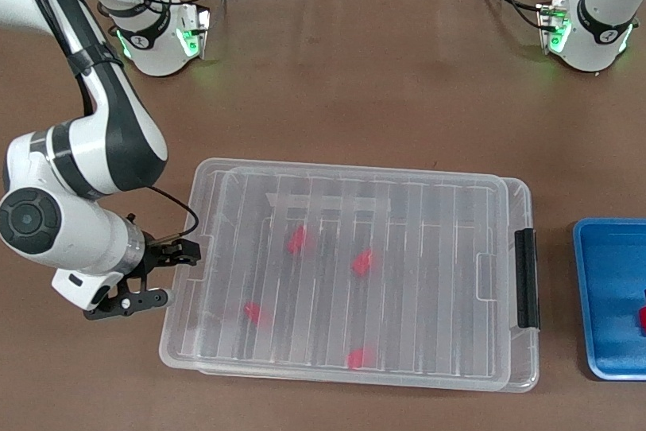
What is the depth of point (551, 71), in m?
1.29
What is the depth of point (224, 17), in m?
1.36
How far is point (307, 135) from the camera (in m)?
1.24
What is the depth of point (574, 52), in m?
1.25
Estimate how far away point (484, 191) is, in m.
0.97
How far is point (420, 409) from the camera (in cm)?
101.5
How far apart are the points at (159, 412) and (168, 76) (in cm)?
79.4
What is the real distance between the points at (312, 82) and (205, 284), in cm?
60.5
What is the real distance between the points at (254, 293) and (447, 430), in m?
0.45
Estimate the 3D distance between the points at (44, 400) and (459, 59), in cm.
118.6
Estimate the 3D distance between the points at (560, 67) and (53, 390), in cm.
134.0
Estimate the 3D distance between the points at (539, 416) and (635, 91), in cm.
80.3
